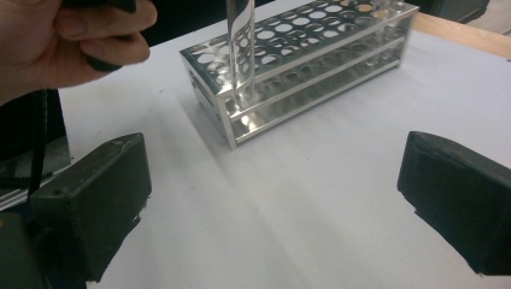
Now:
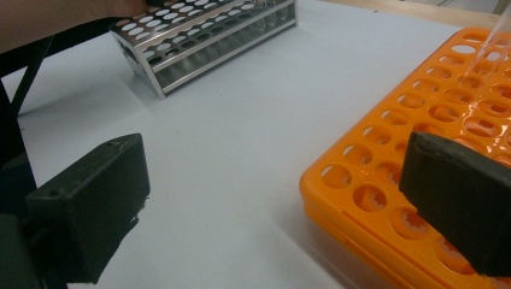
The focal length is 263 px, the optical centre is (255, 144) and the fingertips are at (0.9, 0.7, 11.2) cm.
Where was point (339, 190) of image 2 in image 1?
out of view
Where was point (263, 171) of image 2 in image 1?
out of view
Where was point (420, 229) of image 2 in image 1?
out of view
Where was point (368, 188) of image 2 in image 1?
out of view
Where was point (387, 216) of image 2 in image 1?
out of view
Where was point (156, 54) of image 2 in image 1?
[235, 97]
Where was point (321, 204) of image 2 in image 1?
out of view
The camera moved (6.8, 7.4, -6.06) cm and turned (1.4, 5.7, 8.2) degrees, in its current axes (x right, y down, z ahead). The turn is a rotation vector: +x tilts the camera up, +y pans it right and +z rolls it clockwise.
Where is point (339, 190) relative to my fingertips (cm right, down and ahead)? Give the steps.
In image 1: out of view, so can't triangulate
Depth by eye ≈ 15.2 cm
Right of the camera = (x − centre x) × depth / focal length = (339 − 255) × 15.2 / 263 = 4.9 cm
Down from the camera = (y − centre y) × depth / focal length = (190 − 144) × 15.2 / 263 = 2.7 cm
From the fingertips = (right, down, depth) − fingertips = (4.9, 2.7, 15.2) − (0.9, 0.7, 11.2) = (4.0, 2.0, 4.0) cm
Between the fingers? no
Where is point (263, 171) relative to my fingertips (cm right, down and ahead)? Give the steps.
In image 1: out of view, so can't triangulate
Depth by eye ≈ 23.1 cm
Right of the camera = (x − centre x) × depth / focal length = (263 − 255) × 23.1 / 263 = 0.7 cm
Down from the camera = (y − centre y) × depth / focal length = (171 − 144) × 23.1 / 263 = 2.4 cm
From the fingertips = (right, down, depth) − fingertips = (0.7, 2.4, 23.1) − (0.9, 0.7, 11.2) = (-0.2, 1.7, 11.9) cm
Between the fingers? no
